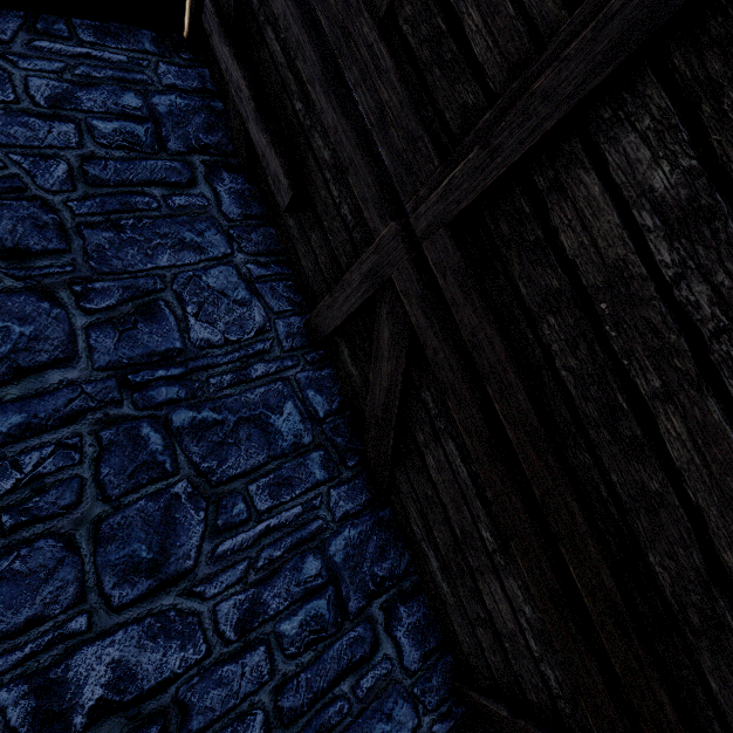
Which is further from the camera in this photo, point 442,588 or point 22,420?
point 442,588

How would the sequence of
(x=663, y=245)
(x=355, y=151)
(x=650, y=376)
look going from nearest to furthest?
(x=663, y=245)
(x=650, y=376)
(x=355, y=151)

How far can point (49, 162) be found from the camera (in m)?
2.46

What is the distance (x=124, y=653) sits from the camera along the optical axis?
193 centimetres

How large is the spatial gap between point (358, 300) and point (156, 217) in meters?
1.66

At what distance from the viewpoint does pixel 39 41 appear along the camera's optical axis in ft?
8.76

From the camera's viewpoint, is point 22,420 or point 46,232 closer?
point 22,420

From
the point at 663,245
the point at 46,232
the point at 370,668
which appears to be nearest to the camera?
the point at 663,245

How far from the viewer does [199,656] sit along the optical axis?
207cm

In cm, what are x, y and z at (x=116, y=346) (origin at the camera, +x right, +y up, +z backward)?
(-157, 13, -233)

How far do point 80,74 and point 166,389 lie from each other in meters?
2.46

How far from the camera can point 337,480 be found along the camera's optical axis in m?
2.77

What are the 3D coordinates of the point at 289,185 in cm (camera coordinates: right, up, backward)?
(-52, 121, -252)

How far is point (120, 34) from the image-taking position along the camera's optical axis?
301 cm

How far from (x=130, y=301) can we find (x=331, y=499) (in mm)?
1916

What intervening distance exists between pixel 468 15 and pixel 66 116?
2.79 metres

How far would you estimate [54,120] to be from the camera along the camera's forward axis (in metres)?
2.56

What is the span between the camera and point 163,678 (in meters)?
1.97

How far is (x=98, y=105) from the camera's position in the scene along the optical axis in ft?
8.99

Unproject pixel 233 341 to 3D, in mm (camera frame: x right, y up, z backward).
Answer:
(-964, 179, -2700)

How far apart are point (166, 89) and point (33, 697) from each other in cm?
404

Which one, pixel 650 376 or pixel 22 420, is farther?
pixel 22 420

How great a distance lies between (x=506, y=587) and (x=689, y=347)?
163cm
